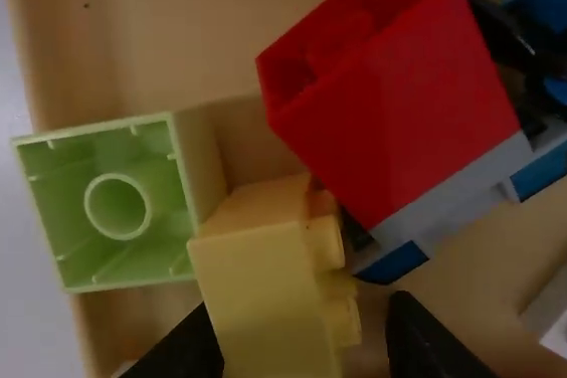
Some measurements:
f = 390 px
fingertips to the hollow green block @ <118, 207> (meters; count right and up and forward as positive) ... [-0.040, 0.031, 0.000]
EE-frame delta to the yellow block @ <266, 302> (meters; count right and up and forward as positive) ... [-0.007, 0.024, -0.019]
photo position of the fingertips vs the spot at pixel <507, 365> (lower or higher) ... higher
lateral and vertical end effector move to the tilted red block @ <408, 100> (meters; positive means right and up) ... [0.015, 0.057]
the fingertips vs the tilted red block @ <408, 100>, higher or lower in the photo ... lower
